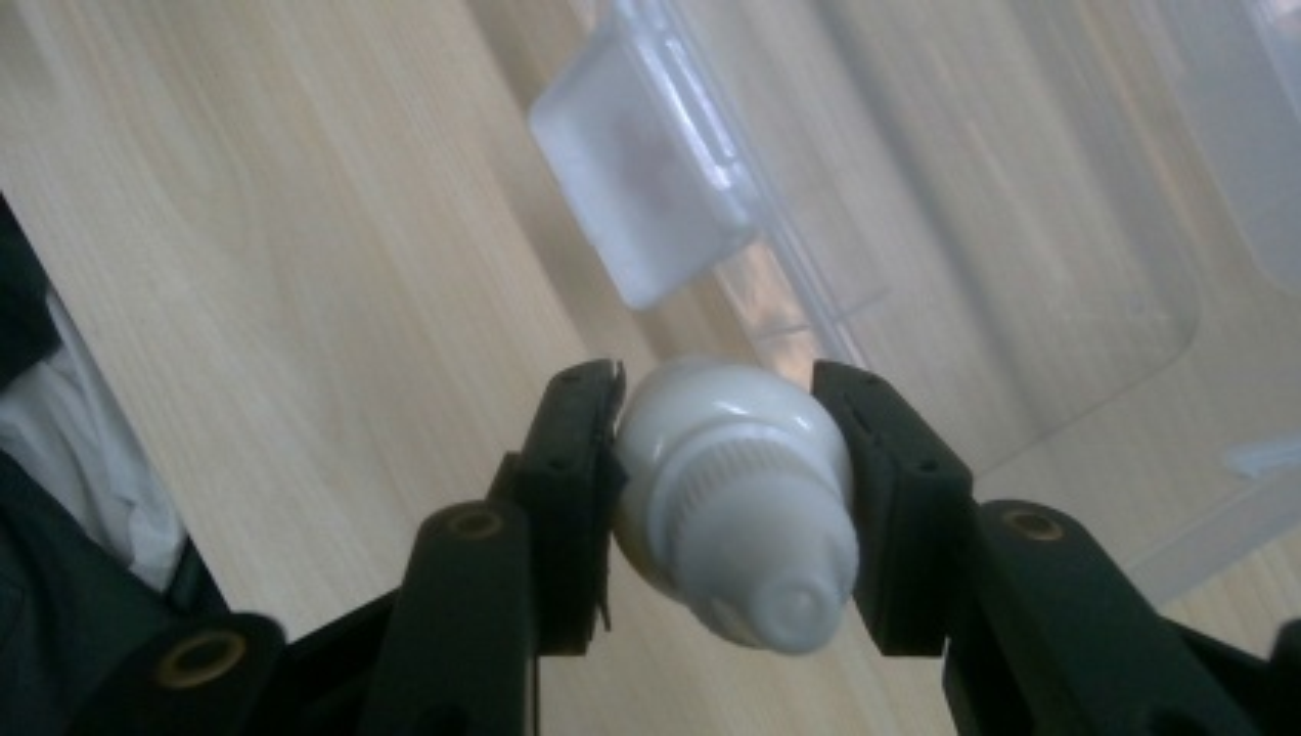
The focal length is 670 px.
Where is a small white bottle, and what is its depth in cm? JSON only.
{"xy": [737, 507], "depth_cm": 7.0}
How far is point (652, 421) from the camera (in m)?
0.09
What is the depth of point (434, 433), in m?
0.25
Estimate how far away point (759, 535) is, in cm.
6.7
